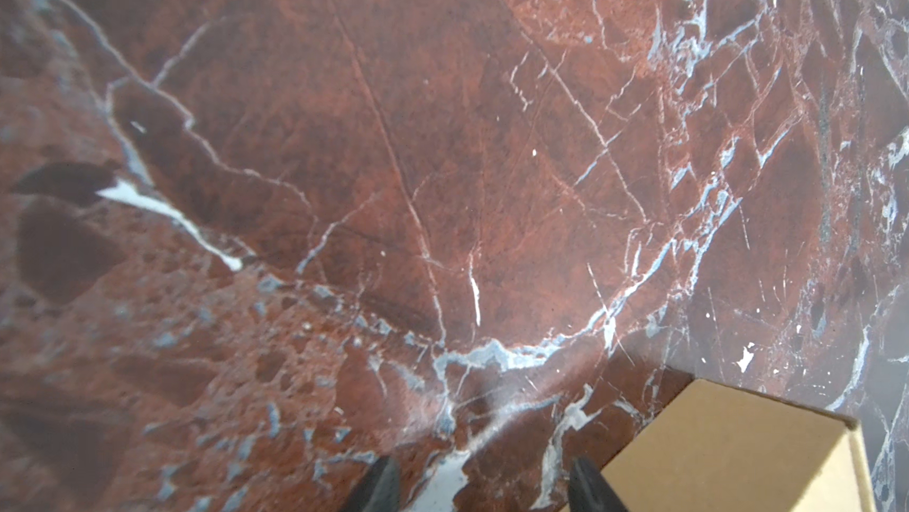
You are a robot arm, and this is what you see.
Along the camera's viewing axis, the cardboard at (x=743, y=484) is 106 millimeters out.
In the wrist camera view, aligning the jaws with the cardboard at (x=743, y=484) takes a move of 79 millimeters to the right and 12 millimeters down.
